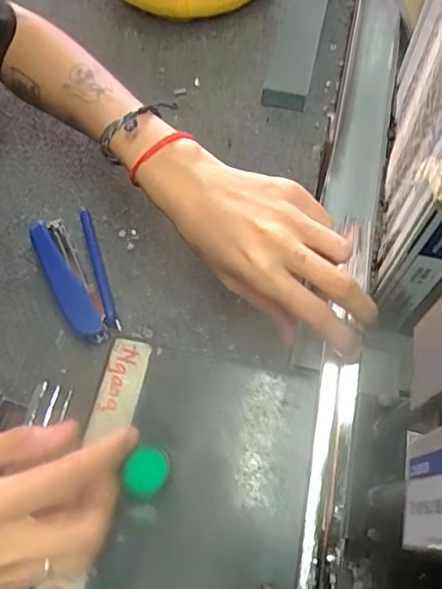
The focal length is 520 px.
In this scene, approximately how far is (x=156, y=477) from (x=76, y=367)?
14.1 centimetres

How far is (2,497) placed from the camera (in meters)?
0.23

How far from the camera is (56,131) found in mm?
477

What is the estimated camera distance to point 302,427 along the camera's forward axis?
301mm

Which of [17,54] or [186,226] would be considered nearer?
[186,226]

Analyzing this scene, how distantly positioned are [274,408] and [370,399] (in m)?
0.11

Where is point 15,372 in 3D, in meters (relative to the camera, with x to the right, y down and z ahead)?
(-0.150, 0.057, 0.398)

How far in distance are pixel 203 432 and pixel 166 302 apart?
13.6cm

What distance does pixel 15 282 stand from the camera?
426mm

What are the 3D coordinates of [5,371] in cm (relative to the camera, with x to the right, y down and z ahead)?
(-15.8, 5.5, 40.0)

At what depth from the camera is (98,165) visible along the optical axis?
18.36 inches

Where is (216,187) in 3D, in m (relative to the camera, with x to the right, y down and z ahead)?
(-0.002, -0.063, 0.300)

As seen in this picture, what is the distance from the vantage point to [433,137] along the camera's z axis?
10.08 inches

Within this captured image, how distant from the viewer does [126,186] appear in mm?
454

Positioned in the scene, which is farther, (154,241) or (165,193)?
(154,241)

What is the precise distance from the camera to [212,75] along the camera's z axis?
19.34 inches

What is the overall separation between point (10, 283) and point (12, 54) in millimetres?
173

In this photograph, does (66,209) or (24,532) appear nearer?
(24,532)

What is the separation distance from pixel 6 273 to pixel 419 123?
12.98 inches

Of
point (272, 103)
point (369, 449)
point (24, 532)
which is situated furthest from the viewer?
point (272, 103)

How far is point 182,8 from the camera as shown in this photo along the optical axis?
481mm

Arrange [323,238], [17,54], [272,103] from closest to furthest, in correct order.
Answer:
[323,238], [17,54], [272,103]

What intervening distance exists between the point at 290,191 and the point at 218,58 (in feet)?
0.90
